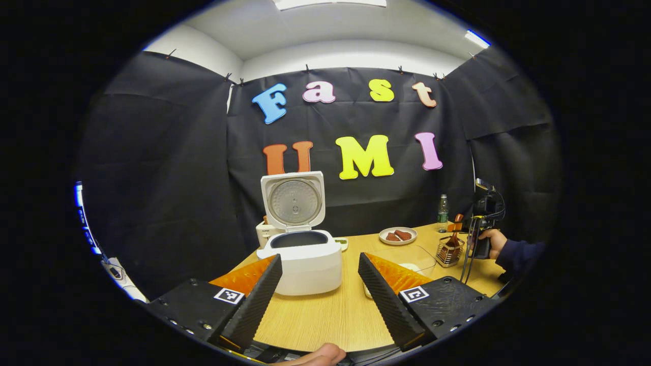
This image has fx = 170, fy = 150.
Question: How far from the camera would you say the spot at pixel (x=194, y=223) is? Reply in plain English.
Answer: The spot at pixel (x=194, y=223) sits about 62.2 cm away.

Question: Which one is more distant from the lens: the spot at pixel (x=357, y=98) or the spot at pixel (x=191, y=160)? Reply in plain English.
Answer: The farther one is the spot at pixel (x=357, y=98).

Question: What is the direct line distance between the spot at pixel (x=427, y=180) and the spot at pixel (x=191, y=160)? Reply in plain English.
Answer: I'd say 138.2 cm.

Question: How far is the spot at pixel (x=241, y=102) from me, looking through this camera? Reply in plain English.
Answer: The camera is 92.0 cm from the spot at pixel (x=241, y=102).

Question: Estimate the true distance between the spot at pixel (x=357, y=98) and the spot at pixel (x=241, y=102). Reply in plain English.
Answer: Looks like 82.4 cm.

